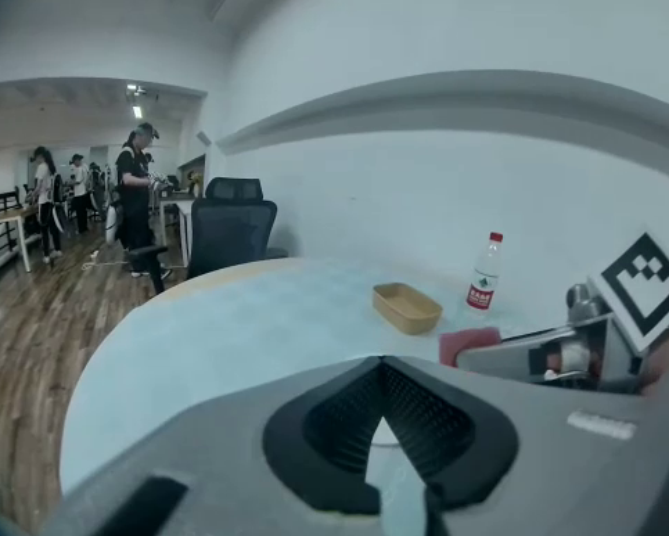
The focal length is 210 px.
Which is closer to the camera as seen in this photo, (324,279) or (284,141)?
(324,279)

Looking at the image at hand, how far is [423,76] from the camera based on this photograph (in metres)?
0.530

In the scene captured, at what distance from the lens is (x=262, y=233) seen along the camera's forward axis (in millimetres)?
1251

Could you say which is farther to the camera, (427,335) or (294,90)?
(294,90)

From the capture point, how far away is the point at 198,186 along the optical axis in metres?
2.971

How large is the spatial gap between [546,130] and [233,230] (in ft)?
5.077

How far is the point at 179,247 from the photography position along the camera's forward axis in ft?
10.553

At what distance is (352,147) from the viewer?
98.2 centimetres

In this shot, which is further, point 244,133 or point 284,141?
point 244,133

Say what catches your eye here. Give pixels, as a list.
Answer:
- hall (136, 190)
- meat (450, 344)

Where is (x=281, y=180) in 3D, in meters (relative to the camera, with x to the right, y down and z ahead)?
(-0.403, -0.640, 1.487)

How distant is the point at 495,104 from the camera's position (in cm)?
48.6

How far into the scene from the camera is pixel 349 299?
0.539m

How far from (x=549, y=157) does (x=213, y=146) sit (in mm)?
3154

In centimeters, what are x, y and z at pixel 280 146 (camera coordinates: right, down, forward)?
(-43.3, -91.0, 144.8)

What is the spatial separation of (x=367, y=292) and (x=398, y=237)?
416 millimetres

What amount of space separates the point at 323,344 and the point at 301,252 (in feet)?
3.597

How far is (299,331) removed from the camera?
409 millimetres
